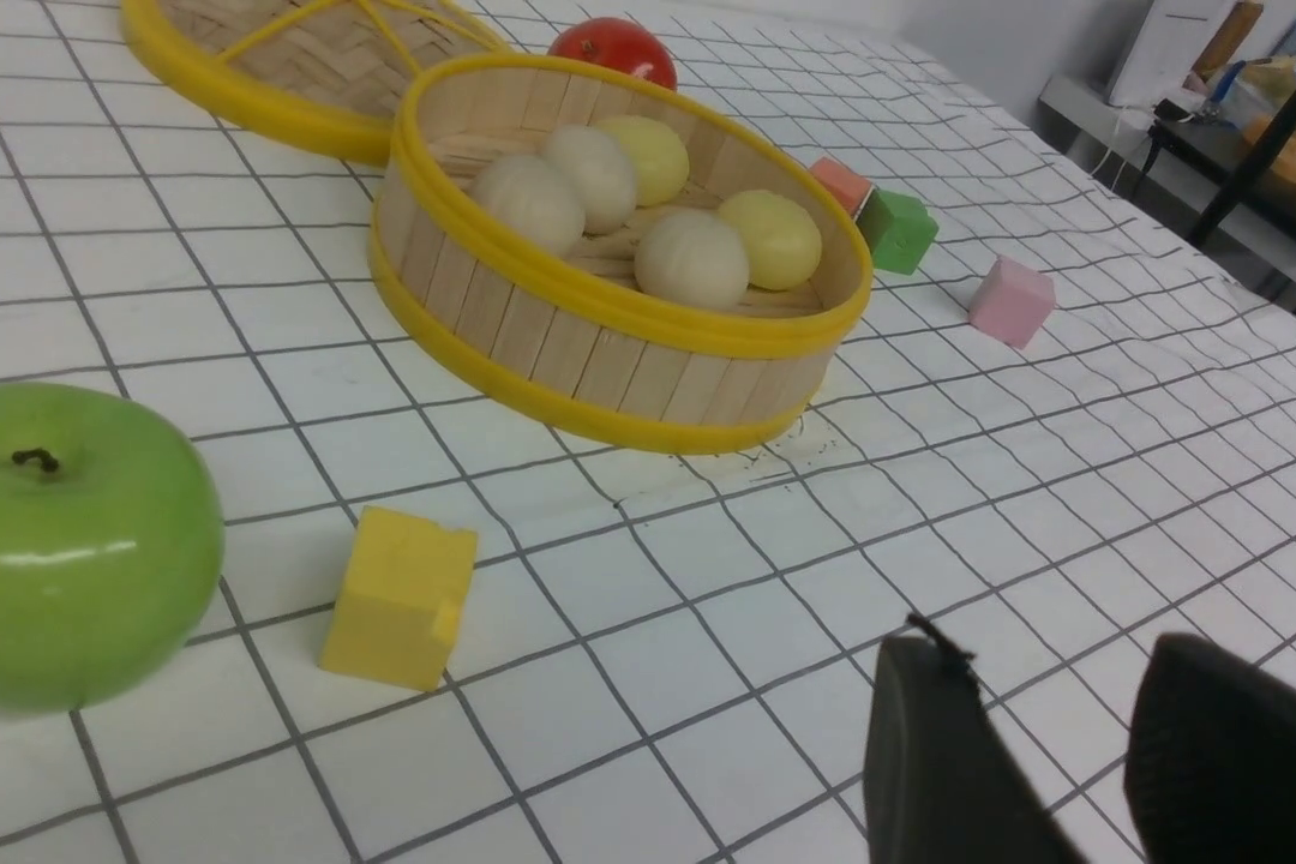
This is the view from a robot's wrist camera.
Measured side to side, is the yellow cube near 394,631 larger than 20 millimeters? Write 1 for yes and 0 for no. 1
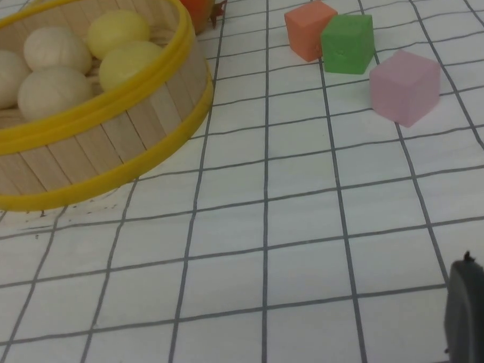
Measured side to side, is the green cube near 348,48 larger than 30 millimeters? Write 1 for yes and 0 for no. 1
